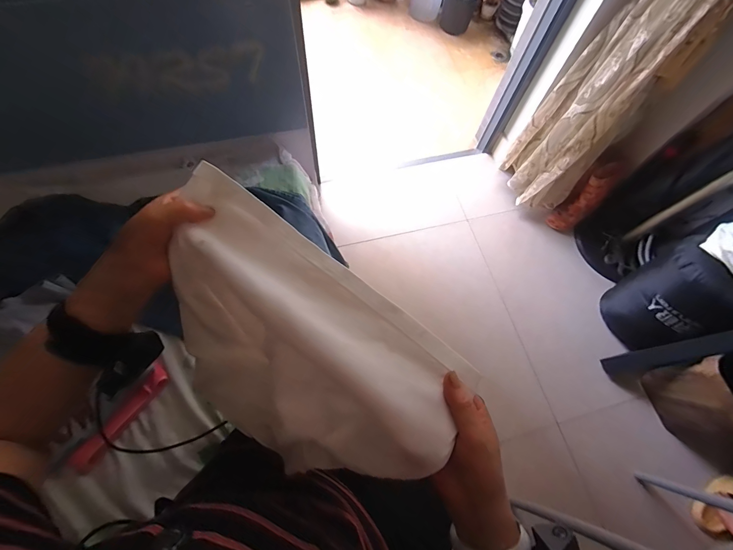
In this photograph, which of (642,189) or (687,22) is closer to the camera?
(687,22)

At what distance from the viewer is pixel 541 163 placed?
1.203 meters

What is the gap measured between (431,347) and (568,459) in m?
0.968

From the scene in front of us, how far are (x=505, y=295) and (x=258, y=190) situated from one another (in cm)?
97.0

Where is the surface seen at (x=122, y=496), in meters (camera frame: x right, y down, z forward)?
(-0.410, 0.372, 0.541)

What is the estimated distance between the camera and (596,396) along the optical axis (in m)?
1.113

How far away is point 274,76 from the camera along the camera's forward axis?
0.727 metres

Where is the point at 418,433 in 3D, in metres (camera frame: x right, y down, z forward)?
(0.046, 0.140, 0.285)

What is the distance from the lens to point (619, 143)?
1158 millimetres

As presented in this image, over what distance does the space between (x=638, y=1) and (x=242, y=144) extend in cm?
108.7

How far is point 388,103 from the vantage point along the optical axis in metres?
1.682

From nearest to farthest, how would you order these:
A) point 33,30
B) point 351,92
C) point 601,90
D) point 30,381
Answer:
point 30,381 → point 33,30 → point 601,90 → point 351,92

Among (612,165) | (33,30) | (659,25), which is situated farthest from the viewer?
(612,165)

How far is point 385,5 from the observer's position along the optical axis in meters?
1.982

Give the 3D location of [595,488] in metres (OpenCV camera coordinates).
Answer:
(0.739, 0.685, 1.036)

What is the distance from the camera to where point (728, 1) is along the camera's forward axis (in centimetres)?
73.6

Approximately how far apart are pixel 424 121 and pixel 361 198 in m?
0.666

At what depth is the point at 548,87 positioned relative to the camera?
3.573 ft

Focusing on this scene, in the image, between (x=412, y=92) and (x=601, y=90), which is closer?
(x=601, y=90)

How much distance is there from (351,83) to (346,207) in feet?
2.582

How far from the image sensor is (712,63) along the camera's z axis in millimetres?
911

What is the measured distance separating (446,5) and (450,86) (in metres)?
0.548

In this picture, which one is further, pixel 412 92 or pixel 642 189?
pixel 412 92
